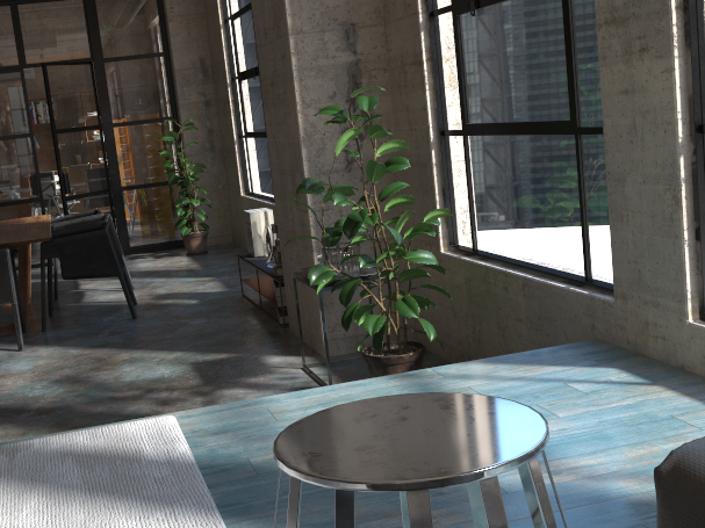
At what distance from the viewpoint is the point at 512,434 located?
1641 mm

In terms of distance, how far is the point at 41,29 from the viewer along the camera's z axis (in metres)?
11.6

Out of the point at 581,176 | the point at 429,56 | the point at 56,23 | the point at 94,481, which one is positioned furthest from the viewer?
the point at 56,23

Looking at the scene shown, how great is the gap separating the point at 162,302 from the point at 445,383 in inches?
211

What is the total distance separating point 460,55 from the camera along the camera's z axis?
5.20 metres

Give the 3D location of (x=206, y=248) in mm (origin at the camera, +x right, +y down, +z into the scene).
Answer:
(-1661, -171, 11599)

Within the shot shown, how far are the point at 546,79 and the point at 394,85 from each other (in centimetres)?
172

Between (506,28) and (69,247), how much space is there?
4391 millimetres

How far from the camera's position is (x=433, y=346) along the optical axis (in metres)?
6.00

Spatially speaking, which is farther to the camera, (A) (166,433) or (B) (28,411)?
(B) (28,411)

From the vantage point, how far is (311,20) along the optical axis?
5.91 meters

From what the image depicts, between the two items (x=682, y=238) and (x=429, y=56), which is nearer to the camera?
(x=682, y=238)

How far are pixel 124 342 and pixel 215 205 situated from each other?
17.0 feet

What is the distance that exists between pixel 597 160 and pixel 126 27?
351 inches

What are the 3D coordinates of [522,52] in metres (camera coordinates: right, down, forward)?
(0.74, -0.92, 4.57)

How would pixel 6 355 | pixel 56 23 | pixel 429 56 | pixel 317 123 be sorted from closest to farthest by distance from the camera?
pixel 429 56 < pixel 317 123 < pixel 6 355 < pixel 56 23

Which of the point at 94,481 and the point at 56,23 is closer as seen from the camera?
the point at 94,481

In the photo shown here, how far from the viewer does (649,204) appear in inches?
144

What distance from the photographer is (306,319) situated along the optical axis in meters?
6.50

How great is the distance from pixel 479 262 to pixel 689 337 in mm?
1741

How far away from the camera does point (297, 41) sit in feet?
19.4

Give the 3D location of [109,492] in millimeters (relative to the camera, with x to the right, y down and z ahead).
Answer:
(-695, 656, 2902)

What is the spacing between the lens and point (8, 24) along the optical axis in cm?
1154
